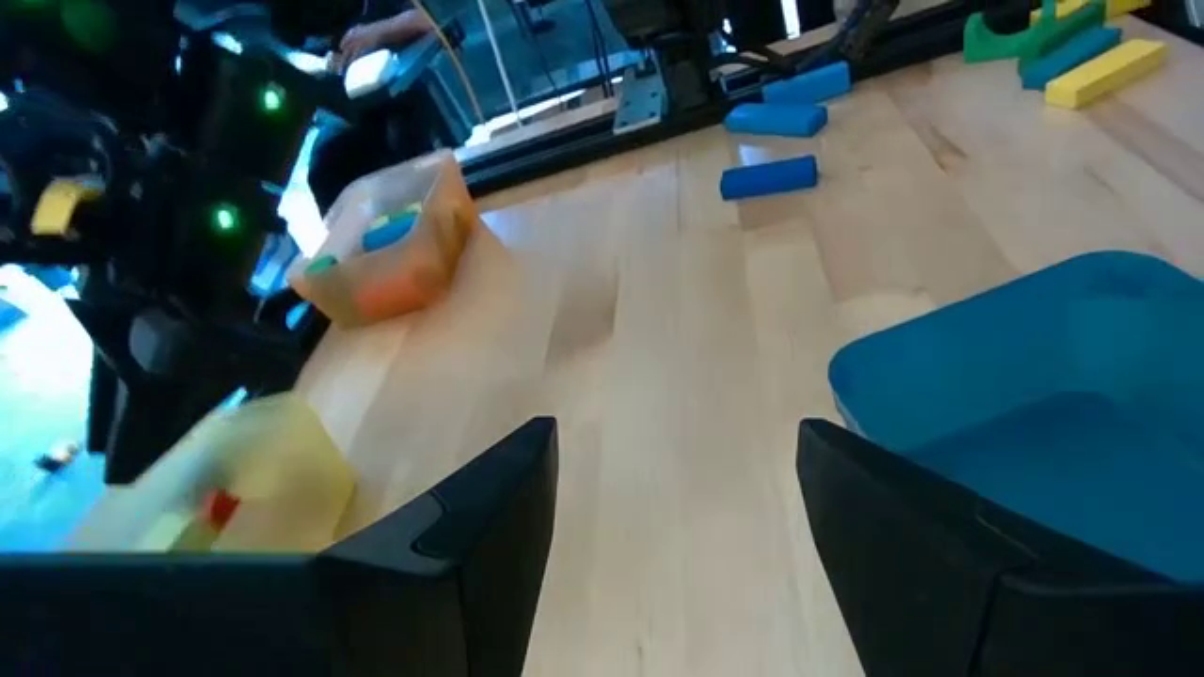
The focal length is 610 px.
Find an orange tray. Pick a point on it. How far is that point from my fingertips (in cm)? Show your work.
Where the fingertips would meet: pixel (664, 451), depth ~ 11.0 cm
Orange tray: pixel (386, 254), depth ~ 49.3 cm
Forward = object depth - fingertip depth = 49.3 - 11.0 = 38.3 cm
Right of the fingertips ~ -19.0 cm
Down from the fingertips ~ -9.2 cm
Total distance = sqrt(forward**2 + right**2 + down**2) = sqrt(38.3**2 + (-19.0)**2 + (-9.2)**2) = 43.7 cm
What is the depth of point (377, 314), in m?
0.531
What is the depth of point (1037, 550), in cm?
6.2
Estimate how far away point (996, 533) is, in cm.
6.5
